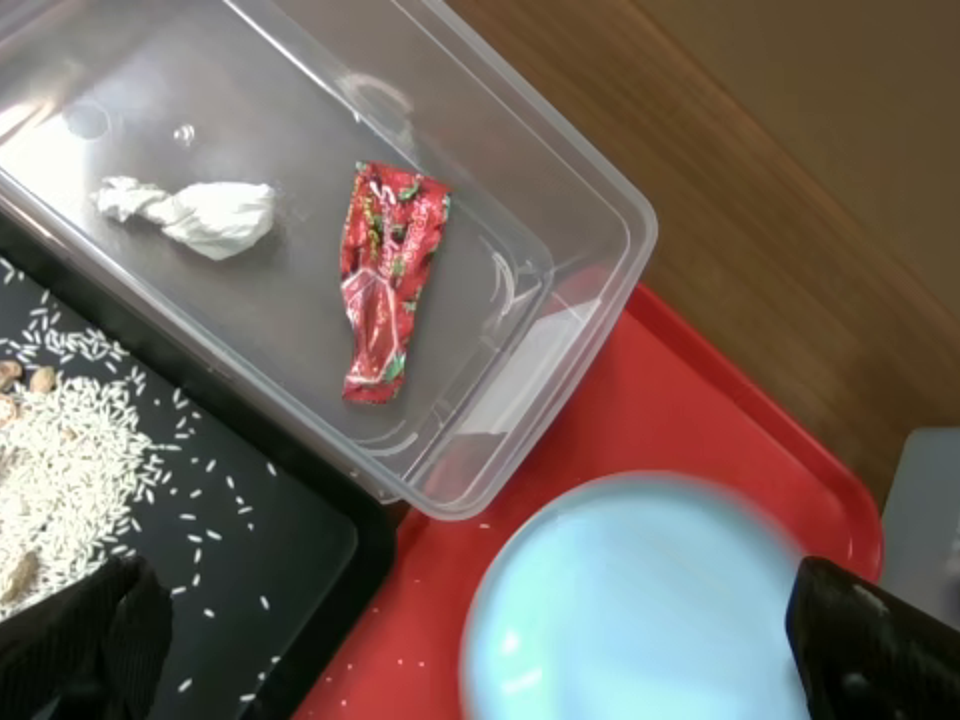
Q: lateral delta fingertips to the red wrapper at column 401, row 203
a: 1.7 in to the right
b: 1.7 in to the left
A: b
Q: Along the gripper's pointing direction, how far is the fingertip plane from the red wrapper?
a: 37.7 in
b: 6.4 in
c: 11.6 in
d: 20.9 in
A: c
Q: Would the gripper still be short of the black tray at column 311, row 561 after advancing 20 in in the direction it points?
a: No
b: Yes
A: a
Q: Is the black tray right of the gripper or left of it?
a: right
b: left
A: b
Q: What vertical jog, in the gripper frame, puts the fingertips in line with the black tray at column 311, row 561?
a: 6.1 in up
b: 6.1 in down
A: b
